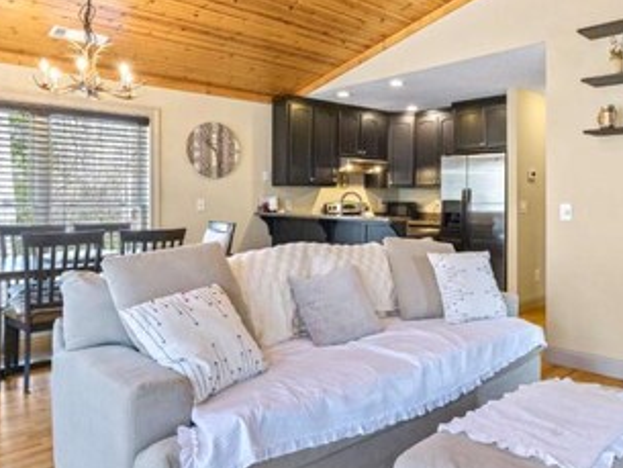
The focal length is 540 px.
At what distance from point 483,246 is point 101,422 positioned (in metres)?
4.61

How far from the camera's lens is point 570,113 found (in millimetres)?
3678

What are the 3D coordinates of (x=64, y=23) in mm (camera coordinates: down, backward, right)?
(-1690, -4570, -1911)

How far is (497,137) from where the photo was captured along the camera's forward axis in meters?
5.75

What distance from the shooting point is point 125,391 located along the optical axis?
72.4 inches

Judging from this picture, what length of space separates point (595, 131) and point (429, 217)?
361cm

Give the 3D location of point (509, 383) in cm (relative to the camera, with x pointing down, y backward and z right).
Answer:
(80, -283, 108)

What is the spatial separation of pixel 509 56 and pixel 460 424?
3.39 meters

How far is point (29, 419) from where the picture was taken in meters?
3.38

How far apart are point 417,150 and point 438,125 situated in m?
0.44

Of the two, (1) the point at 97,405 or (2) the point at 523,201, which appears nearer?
(1) the point at 97,405

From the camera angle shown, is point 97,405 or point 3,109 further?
point 3,109

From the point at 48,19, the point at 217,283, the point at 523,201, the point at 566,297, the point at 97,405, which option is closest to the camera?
the point at 97,405

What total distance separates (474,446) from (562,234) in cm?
259

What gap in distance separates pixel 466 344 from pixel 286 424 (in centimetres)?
104

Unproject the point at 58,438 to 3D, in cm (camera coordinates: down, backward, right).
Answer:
(82, -246, -100)

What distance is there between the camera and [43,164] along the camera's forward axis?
5.29 meters

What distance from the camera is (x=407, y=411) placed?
228 centimetres

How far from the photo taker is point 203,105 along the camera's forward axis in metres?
6.04

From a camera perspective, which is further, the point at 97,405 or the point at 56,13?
the point at 56,13

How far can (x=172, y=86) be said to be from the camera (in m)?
5.79

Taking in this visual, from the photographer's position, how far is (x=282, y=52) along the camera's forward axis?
539cm

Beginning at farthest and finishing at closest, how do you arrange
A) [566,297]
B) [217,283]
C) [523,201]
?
[523,201] → [566,297] → [217,283]
